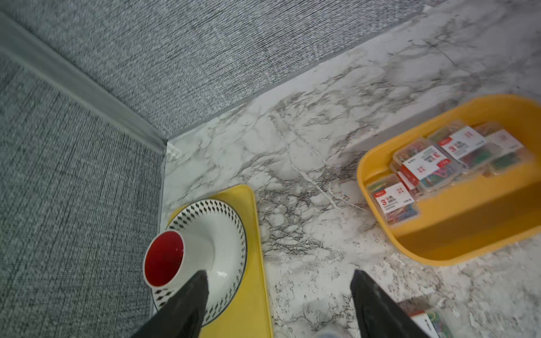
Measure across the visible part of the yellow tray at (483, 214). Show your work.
Physical size ≈ 17.5 cm
Opposite edges: (438, 116), (490, 251)
Size in pixels = √((490 - 438)² + (251 - 116)²) = 145 px
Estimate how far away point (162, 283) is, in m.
0.301
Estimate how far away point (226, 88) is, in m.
0.525
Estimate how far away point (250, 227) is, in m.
0.364
